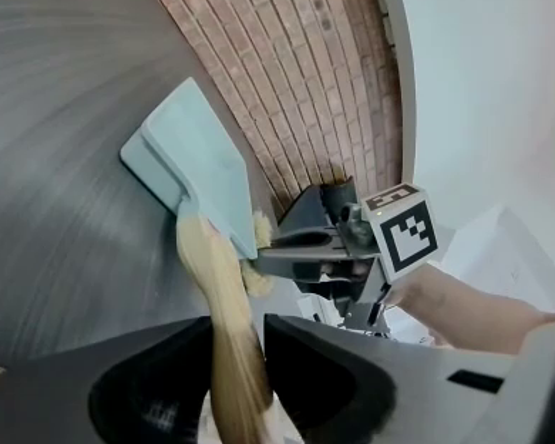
- distance from camera to the wooden handle at (x=221, y=309): 74 millimetres
- the spot at pixel (x=54, y=195) depth (from camera): 64 millimetres
- distance from the spot at pixel (x=54, y=195) to the wooden handle at (x=221, y=309): 91 millimetres
- the spot at pixel (x=90, y=97) camera depth: 98 millimetres
